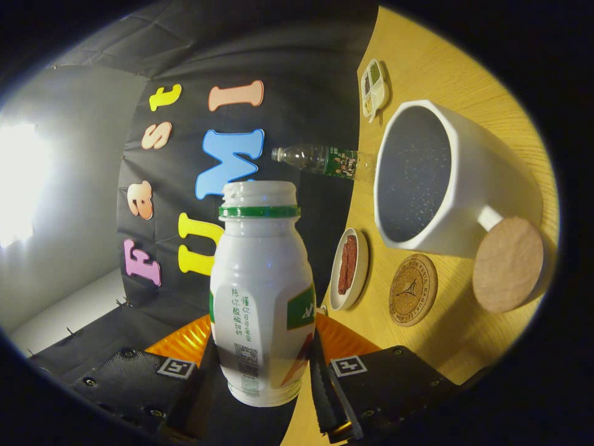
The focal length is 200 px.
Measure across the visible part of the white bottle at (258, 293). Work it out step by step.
True span ≈ 4.6 cm
Endpoints: (211, 294), (314, 293)
Span in pixels = sqrt((314 - 211)^2 + (294 - 293)^2) = 103 px
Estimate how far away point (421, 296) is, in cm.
12.1
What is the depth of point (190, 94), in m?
0.79
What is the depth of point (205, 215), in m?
0.85
